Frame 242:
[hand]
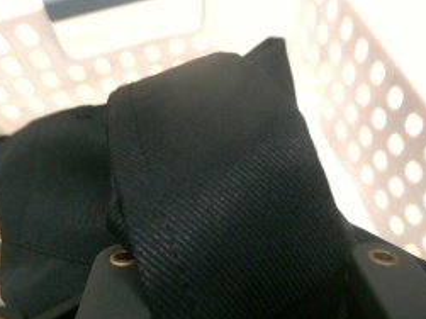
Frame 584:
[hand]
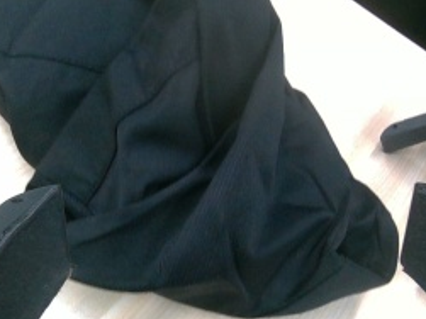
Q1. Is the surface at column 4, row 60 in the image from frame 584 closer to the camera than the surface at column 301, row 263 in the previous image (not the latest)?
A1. No

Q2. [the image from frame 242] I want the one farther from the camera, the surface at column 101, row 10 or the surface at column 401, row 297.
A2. The surface at column 101, row 10

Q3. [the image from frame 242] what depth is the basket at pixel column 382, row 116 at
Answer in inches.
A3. 6.9 in

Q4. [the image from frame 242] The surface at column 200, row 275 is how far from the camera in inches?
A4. 2.7 in

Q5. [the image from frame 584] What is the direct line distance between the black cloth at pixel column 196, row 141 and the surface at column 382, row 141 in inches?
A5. 6.9 in

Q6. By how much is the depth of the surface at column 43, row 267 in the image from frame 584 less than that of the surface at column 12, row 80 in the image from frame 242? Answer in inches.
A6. 4.8 in

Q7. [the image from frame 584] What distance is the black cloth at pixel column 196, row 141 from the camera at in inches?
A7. 5.4 in

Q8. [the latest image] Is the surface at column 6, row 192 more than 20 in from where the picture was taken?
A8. No

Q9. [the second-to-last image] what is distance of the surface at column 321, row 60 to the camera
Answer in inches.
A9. 8.3 in

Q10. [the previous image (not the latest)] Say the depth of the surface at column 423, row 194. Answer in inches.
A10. 6.4 in

